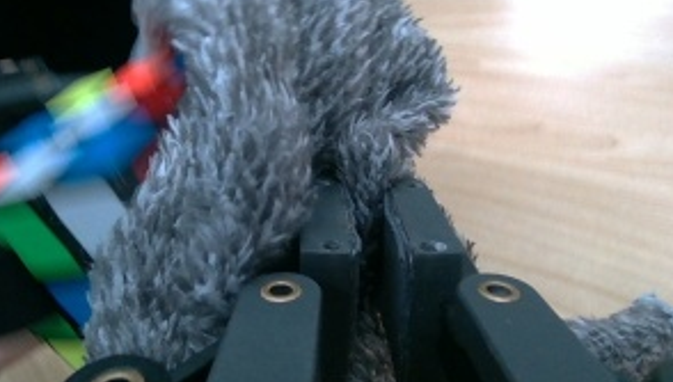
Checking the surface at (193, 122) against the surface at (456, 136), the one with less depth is the surface at (193, 122).
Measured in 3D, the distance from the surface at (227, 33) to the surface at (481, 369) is 0.07 m.
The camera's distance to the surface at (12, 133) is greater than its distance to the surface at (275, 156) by 0.07 m.
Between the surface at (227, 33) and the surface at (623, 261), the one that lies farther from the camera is the surface at (623, 261).
